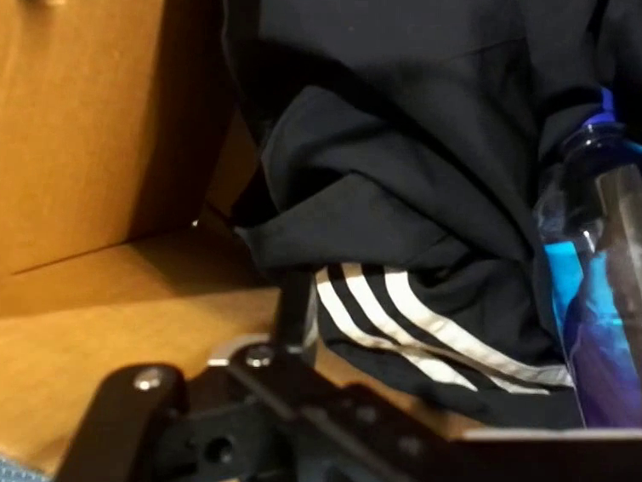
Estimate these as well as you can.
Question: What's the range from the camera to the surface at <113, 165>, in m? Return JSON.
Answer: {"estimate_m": 0.285}

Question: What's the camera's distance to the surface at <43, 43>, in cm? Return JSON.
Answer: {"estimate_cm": 21.4}

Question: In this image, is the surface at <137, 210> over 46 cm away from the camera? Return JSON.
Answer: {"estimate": false}

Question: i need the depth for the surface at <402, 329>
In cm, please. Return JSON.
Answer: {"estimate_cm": 26.2}

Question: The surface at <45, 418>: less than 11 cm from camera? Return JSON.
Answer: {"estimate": false}

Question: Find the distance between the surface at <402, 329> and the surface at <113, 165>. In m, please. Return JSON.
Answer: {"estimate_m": 0.147}

